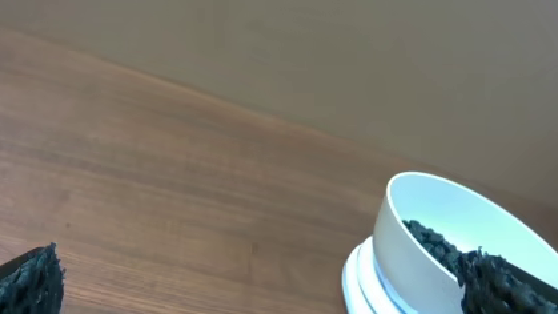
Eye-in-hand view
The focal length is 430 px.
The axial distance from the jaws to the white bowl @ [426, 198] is 267 mm.
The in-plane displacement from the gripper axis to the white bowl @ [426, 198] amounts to 147 mm right and 176 mm down.
